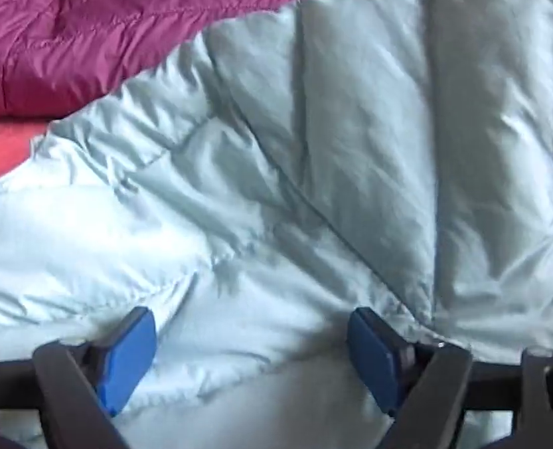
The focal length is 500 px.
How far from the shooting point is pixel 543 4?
133mm

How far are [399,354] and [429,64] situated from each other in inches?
3.65

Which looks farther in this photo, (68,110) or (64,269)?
(68,110)

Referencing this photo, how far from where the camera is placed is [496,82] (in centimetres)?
13.6

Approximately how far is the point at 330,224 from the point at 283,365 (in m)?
0.046

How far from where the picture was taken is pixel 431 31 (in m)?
0.148

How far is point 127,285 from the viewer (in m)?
0.151

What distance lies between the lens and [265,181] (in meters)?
0.162

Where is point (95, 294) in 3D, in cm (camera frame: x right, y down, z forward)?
(-5.6, 2.2, 14.6)

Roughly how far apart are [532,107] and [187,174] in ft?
0.373

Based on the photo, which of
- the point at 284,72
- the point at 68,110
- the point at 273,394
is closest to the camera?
the point at 273,394

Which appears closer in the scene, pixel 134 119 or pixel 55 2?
pixel 134 119

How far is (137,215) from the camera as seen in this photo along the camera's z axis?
16.0 cm

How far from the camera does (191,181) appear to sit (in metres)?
0.164

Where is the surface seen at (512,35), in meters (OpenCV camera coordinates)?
(0.074, -0.057, 0.134)

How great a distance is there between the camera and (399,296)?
0.488 feet

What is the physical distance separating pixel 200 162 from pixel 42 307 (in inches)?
2.77

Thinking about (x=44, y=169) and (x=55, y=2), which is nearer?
(x=44, y=169)

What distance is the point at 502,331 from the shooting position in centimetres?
13.5

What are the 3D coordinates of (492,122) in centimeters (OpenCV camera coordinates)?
(6.5, -3.0, 13.7)

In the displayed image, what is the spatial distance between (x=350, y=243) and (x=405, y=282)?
21 millimetres

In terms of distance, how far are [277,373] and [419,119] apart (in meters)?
0.088

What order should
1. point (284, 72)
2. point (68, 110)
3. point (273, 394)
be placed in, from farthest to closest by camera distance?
point (68, 110) → point (284, 72) → point (273, 394)
